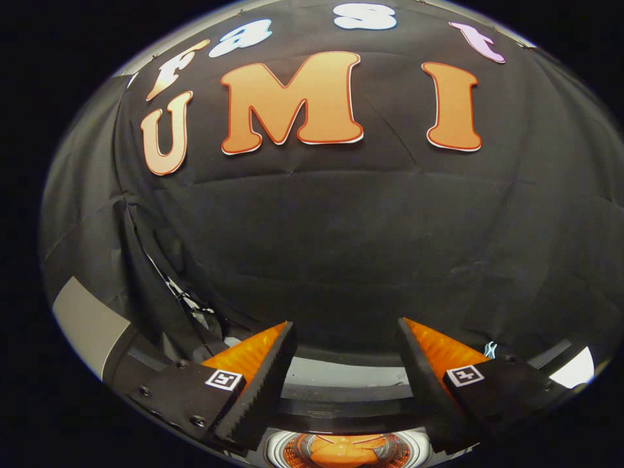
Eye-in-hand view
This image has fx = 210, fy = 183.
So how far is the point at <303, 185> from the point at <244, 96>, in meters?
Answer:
Estimated: 0.352m.
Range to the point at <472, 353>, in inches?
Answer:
2.7in or so.
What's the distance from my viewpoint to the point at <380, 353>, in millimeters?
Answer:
The depth is 788mm.
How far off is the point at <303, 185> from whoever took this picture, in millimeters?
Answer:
It's 519mm away.
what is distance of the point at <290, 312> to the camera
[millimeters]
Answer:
Roughly 747mm from the viewpoint.
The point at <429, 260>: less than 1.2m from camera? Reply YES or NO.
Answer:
YES
